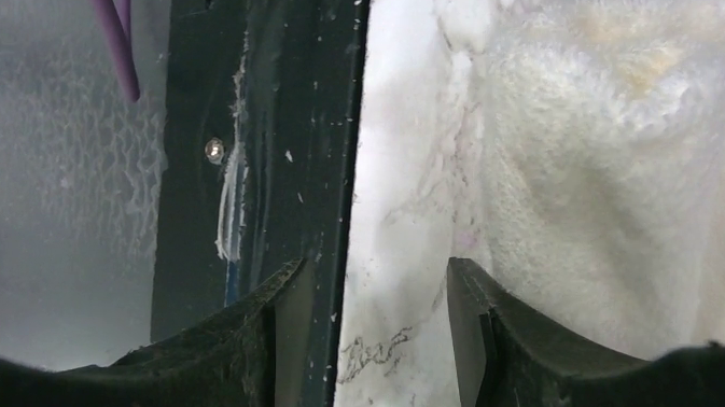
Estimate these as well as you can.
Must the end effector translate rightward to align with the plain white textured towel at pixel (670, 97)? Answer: Yep
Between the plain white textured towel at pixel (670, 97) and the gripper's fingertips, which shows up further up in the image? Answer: The plain white textured towel at pixel (670, 97)
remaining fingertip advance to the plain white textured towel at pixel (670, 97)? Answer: Around 1.5 cm
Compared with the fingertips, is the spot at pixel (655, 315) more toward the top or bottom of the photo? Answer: Bottom
